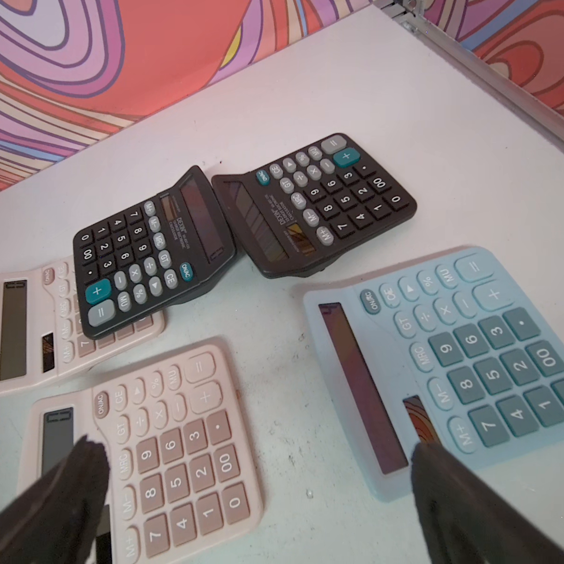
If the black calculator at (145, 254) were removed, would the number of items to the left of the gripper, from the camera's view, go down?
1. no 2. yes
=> 2. yes
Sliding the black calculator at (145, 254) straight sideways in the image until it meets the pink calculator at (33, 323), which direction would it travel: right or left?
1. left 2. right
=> 1. left
